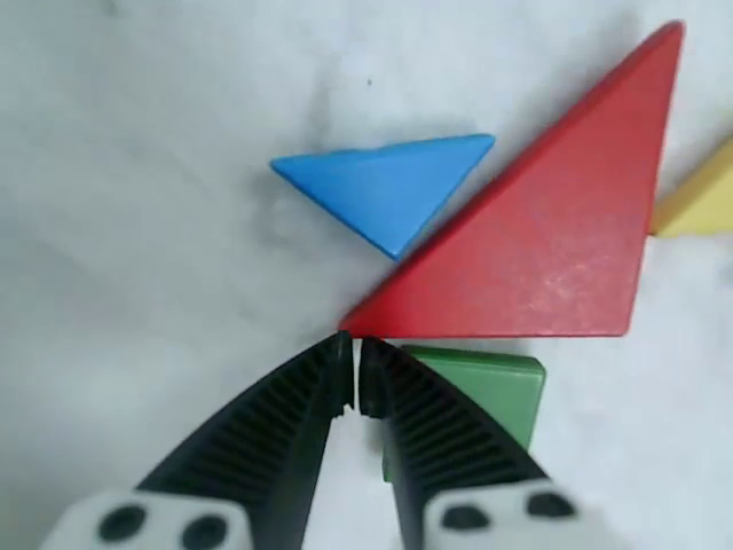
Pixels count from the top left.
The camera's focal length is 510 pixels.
What is the distance between the camera and the red triangle at (538, 253)? No need to be exact. -> 12 centimeters.
Estimate depth: the point at (659, 253). No need to be exact. -> 13 centimeters.
How far apart, point to point, are the red triangle at (538, 253) and the point at (42, 120)? No need to be exact. -> 11 centimeters.
Is the point at (693, 435) or is the point at (678, 126) the farther one from the camera? -> The point at (693, 435).
